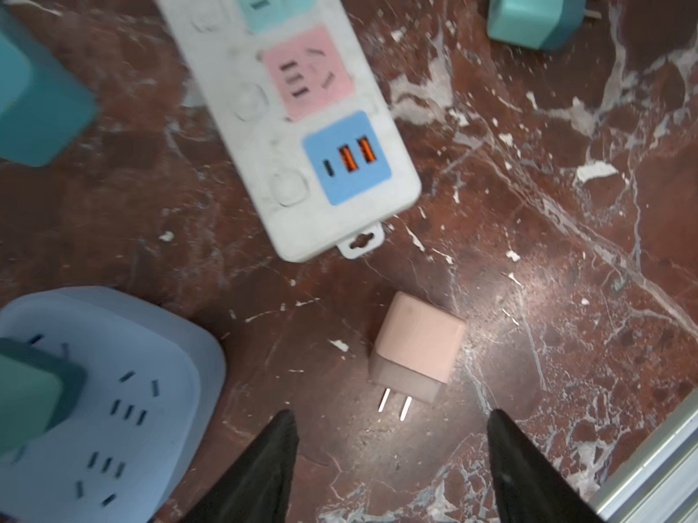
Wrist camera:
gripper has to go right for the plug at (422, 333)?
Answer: yes
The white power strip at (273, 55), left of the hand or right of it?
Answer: left
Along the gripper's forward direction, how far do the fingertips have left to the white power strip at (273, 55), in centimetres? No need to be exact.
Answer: 11 centimetres
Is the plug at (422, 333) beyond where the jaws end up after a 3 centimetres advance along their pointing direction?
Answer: yes
